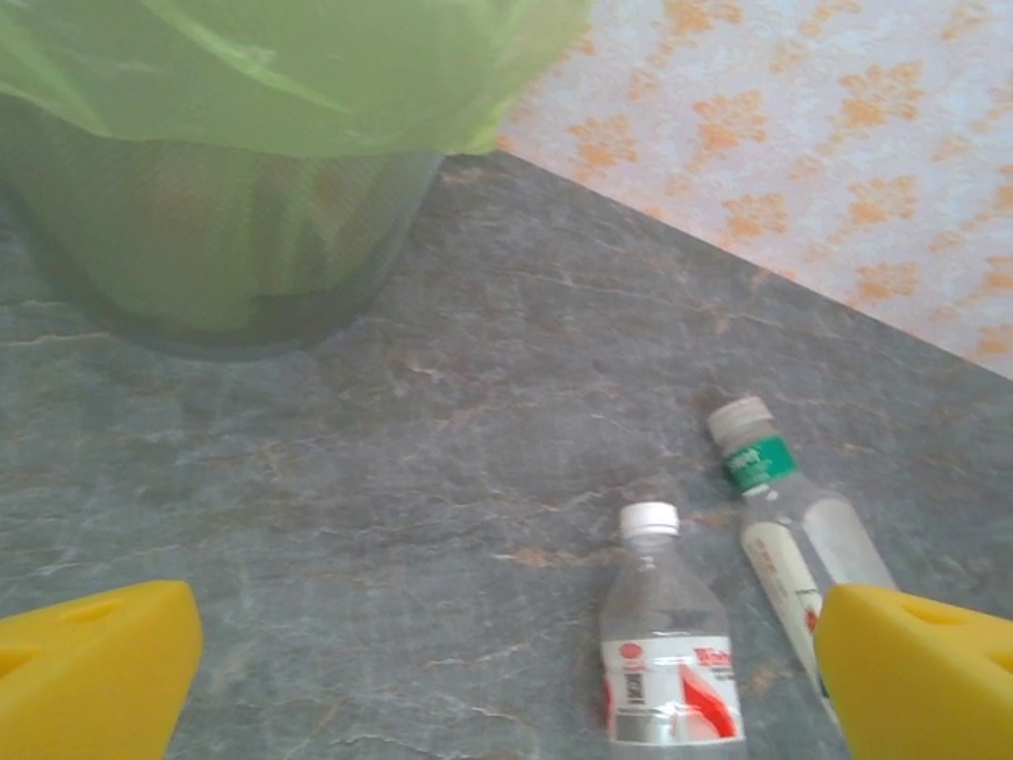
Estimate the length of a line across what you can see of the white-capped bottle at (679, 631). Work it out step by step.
Actual size: about 6.3 cm
Edge pixels: (602, 638), (727, 628)
Apparent size = sqrt((727 - 602)^2 + (638 - 628)^2) = 125 px
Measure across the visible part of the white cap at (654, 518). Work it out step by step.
Actual size: about 3.2 cm
Edge pixels: (620, 521), (677, 517)
Apparent size = sqrt((677 - 620)^2 + (521 - 517)^2) = 57 px
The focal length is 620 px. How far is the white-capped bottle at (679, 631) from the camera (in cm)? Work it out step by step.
Distance from the camera = focal length * actual size / apparent size = 620 * 6.3 / 125 = 31.2 cm
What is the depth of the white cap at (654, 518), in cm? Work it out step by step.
Distance from the camera = focal length * actual size / apparent size = 620 * 3.2 / 57 = 34.8 cm
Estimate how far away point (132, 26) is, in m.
0.144
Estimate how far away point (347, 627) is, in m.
0.311
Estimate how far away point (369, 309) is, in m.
0.394
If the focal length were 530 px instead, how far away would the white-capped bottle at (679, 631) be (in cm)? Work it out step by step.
Distance from the camera = focal length * actual size / apparent size = 530 * 6.3 / 125 = 26.7 cm
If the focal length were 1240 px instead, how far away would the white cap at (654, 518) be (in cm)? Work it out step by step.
Distance from the camera = focal length * actual size / apparent size = 1240 * 3.2 / 57 = 69.6 cm
